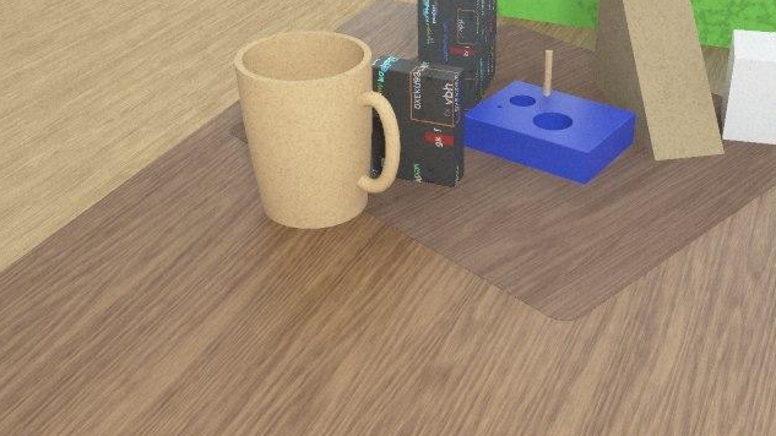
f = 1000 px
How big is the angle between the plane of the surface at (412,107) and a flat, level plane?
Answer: About 90 degrees
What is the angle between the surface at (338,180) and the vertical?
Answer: About 5 degrees
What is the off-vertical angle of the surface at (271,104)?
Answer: About 1 degree
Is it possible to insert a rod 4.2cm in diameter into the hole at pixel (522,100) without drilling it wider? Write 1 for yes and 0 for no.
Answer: 0
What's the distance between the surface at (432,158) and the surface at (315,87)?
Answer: About 13.2cm
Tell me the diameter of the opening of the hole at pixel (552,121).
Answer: About 3.2cm
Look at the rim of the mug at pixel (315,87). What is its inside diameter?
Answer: About 8.2cm
